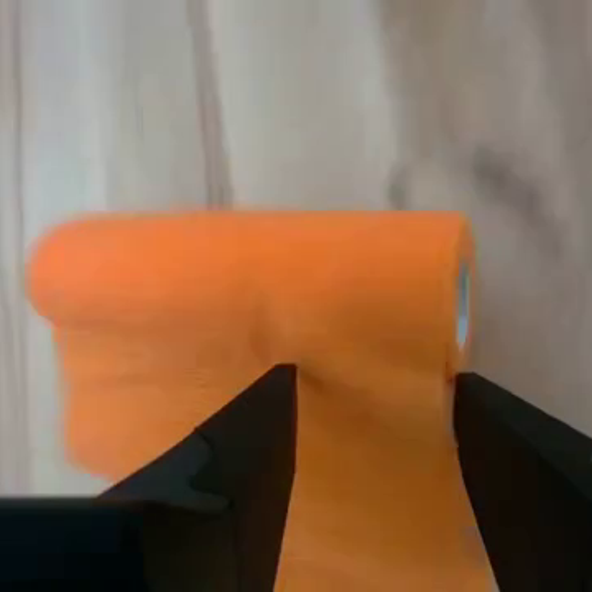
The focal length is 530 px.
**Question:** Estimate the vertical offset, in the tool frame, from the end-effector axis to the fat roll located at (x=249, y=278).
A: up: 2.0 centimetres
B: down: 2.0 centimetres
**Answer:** A

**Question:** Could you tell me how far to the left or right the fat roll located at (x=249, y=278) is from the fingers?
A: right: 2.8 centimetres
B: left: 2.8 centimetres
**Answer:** B

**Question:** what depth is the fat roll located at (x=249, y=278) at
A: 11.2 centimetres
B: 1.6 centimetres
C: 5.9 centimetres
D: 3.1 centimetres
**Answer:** A

